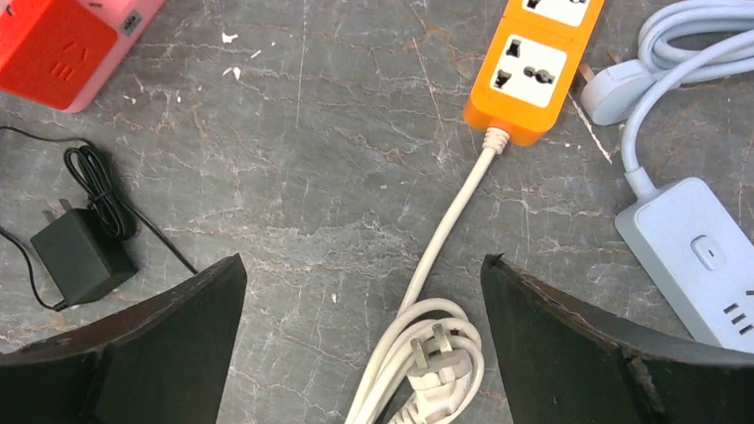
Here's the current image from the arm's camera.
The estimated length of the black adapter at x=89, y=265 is 5.3 cm.
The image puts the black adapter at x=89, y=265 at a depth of 25.0 cm.
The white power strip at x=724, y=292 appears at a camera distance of 22.2 cm.
